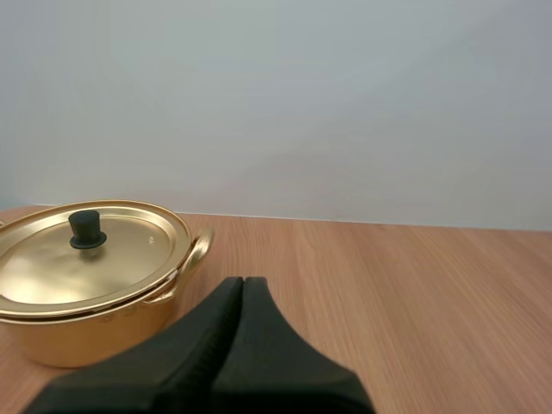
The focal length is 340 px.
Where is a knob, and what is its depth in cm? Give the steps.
Pixel: (87, 235)
Edge pixels: (87, 210), (88, 248)
Span in the image = sqrt((88 - 87)^2 + (248 - 210)^2) = 38 px
Actual span ≈ 3.1 cm
Depth = focal length * actual span / span in the image = 340 * 3.1 / 38 = 27.7 cm
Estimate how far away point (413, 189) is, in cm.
50.0
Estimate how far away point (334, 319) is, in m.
0.33
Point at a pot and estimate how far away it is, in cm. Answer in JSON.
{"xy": [95, 272], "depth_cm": 24.7}
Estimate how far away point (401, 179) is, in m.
0.49
